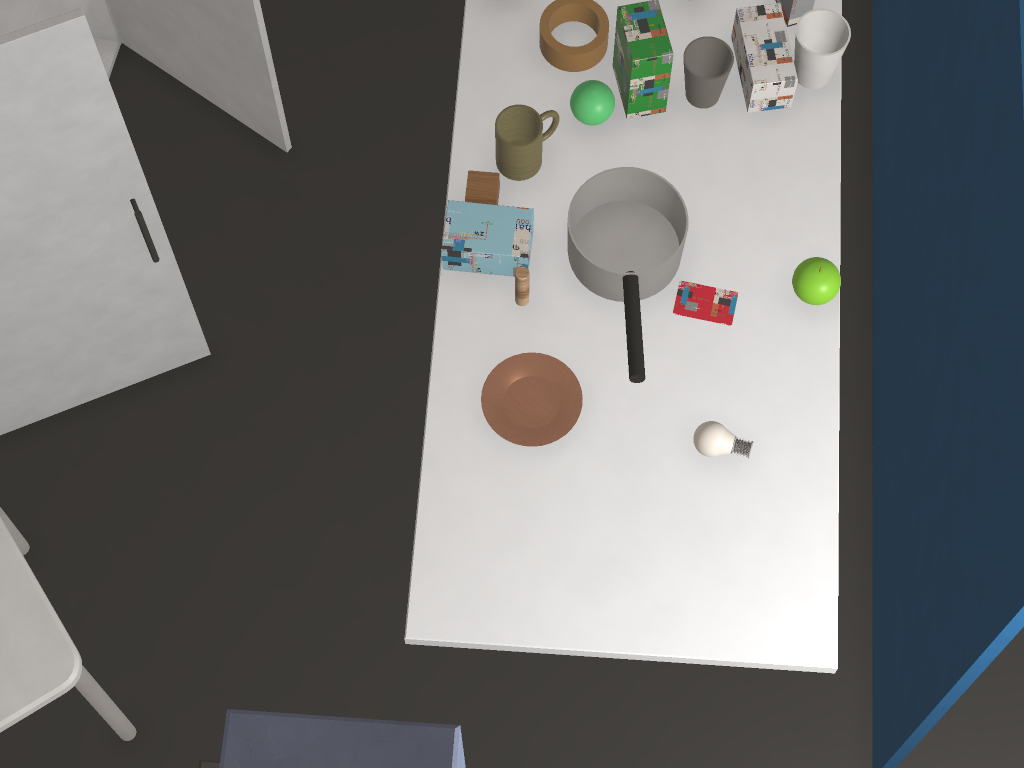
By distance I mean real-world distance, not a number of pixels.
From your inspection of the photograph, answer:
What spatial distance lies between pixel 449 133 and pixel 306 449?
2.221 feet

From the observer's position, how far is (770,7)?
9.329 ft

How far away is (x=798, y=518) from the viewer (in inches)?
103.12

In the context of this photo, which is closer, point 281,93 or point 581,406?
point 581,406

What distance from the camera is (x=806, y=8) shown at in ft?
9.48

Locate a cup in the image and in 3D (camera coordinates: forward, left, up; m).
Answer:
[706, 70], at (2.864, -0.291, 0.468)

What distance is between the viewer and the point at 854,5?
12.136 feet

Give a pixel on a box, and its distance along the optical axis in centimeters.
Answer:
(642, 58), 271.5 centimeters

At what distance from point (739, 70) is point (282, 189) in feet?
3.35

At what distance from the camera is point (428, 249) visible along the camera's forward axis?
350.0 centimetres

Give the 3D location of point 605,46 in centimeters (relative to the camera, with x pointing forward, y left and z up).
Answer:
(288.3, -14.1, 50.7)

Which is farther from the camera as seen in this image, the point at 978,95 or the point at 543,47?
the point at 543,47

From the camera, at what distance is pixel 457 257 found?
2.72 m

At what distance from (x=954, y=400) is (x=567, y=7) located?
2.712ft

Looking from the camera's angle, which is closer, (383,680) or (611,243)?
(611,243)

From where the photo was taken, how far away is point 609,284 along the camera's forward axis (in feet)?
8.85

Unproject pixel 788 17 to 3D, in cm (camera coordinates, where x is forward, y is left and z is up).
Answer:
(290.3, -41.9, 55.5)

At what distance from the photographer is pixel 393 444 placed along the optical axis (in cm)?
335.4

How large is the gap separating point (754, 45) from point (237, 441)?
116.1 cm
